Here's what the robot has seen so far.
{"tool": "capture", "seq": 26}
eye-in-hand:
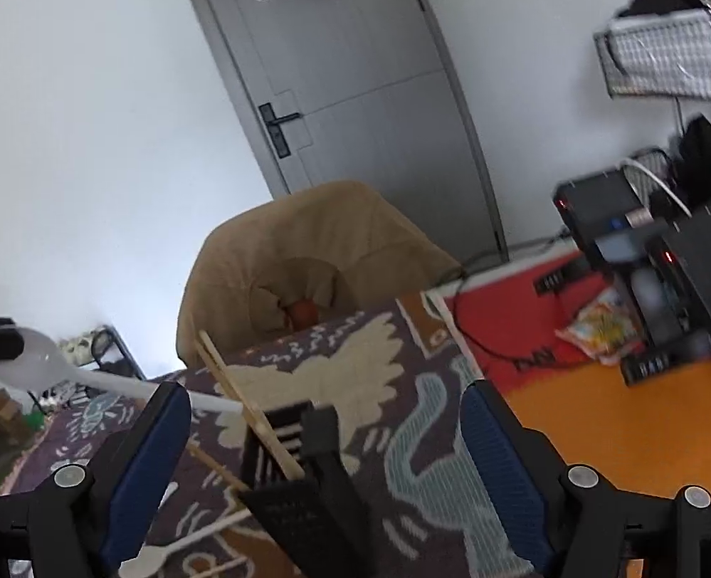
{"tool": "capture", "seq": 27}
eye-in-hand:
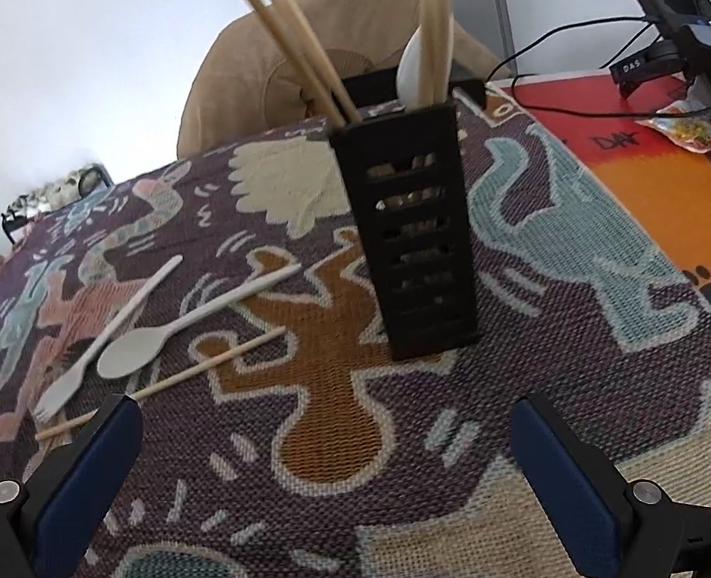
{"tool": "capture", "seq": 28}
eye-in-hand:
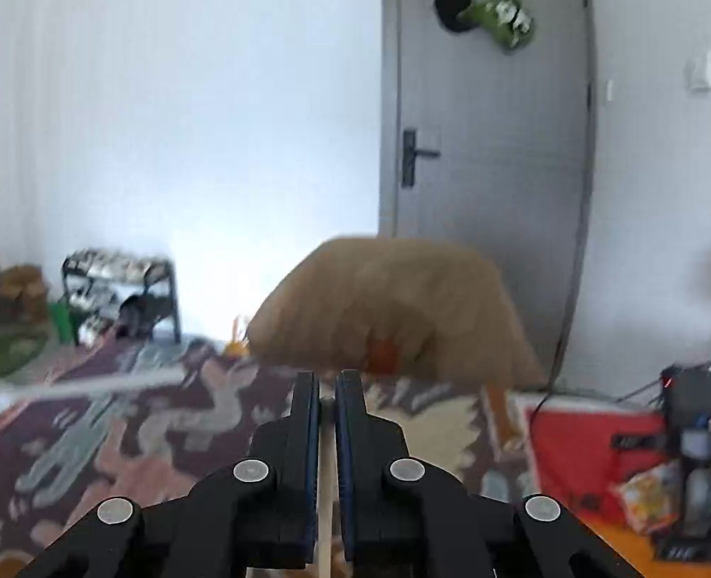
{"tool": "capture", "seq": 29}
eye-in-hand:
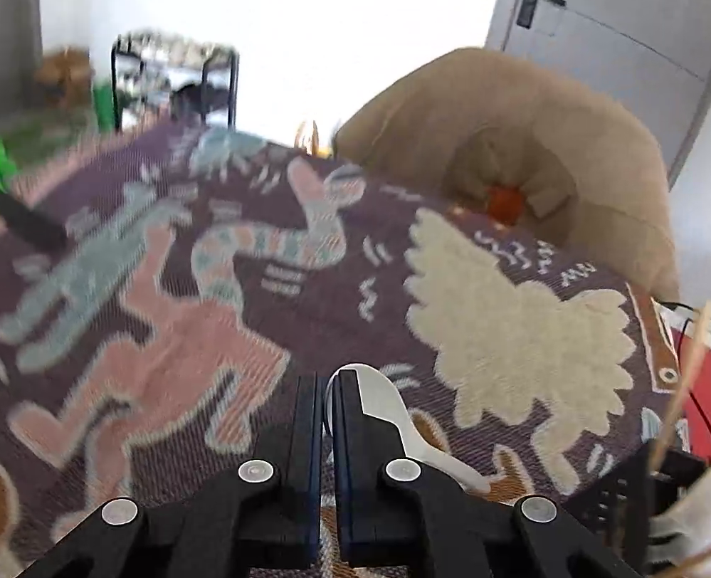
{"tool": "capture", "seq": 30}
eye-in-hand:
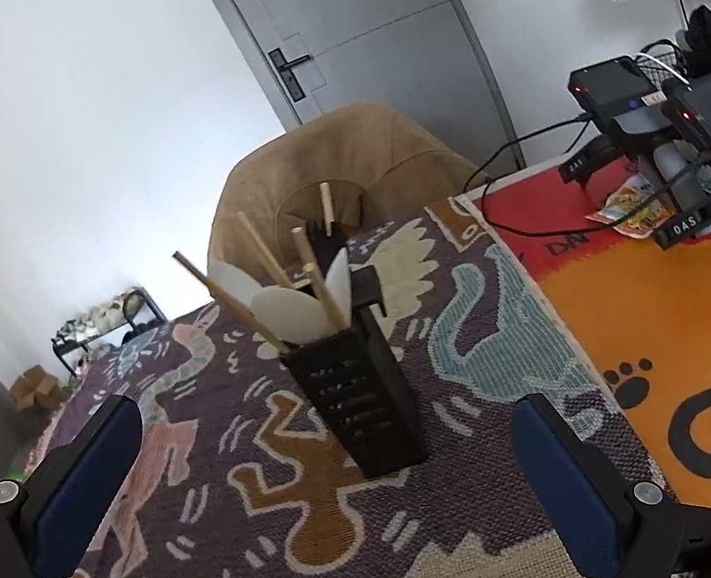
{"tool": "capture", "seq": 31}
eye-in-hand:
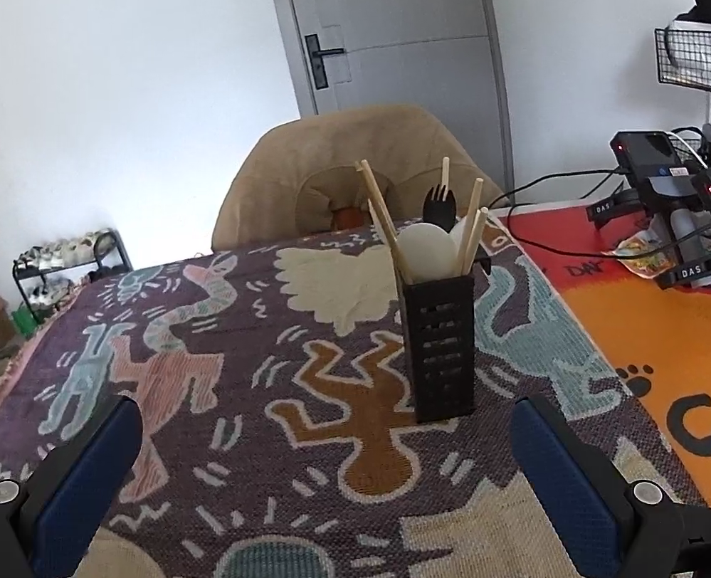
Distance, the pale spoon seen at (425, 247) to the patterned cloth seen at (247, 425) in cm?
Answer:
They're about 21.7 centimetres apart.
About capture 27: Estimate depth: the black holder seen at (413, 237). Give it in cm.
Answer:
It's about 17.3 centimetres away.
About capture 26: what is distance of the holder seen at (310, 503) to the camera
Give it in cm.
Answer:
Around 23.1 centimetres.
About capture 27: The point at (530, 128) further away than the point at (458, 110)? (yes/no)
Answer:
No.
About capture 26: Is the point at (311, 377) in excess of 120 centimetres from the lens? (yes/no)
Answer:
No.
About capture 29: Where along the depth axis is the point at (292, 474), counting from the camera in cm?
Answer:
About 8.1 centimetres.
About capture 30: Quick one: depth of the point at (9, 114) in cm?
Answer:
It's roughly 153.3 centimetres from the lens.
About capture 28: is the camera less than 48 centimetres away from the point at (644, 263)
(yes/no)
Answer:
No.
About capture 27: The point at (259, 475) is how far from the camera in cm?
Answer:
Approximately 18.8 centimetres.
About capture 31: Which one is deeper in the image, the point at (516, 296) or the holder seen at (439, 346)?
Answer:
the point at (516, 296)
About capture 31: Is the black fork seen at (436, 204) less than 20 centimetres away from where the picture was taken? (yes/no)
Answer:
No.
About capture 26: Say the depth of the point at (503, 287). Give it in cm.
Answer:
I'd estimate 57.6 centimetres.
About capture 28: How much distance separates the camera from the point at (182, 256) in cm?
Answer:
Maybe 207.5 centimetres.
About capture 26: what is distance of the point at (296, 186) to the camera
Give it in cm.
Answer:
I'd say 177.0 centimetres.
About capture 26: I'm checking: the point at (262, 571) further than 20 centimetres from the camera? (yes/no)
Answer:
Yes.
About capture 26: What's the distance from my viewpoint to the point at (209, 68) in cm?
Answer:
Roughly 154.2 centimetres from the viewpoint.
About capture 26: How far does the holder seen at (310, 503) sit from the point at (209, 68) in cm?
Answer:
Straight line: 175.2 centimetres.
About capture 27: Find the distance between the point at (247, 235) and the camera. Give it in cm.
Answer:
It's roughly 35.5 centimetres from the lens.
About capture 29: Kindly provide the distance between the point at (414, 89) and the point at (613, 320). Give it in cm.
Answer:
Estimated: 44.6 centimetres.
